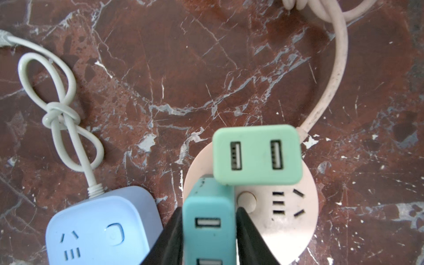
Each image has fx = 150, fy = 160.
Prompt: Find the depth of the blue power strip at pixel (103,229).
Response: Depth: 12.6 cm.

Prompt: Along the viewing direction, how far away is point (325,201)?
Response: Estimated at 13.2 cm.

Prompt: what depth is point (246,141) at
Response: I'd estimate 6.9 cm.

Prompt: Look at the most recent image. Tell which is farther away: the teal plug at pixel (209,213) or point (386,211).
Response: Point (386,211) sits farther back.

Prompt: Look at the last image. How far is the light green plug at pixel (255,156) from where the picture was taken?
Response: Close to 6.8 cm.

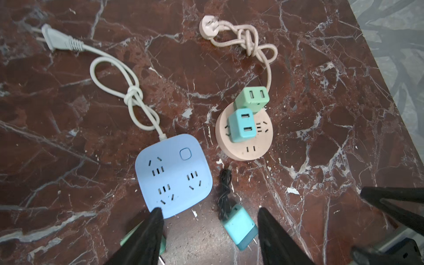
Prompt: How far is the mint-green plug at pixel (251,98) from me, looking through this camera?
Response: It's 21.8 cm away.

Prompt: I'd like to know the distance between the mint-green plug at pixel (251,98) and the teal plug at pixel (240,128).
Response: I get 4.6 cm.

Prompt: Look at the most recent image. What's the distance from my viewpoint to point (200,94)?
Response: Looks like 28.3 cm.

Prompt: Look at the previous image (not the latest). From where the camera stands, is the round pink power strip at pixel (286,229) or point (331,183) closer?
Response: The closer one is the round pink power strip at pixel (286,229).

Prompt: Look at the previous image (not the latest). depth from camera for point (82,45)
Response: Depth: 16.7 cm.

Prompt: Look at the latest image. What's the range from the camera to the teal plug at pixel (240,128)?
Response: I'd say 20.7 cm.

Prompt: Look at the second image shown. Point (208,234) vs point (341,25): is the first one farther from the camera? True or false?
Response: false

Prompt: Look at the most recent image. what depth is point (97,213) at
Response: About 21.1 cm from the camera.

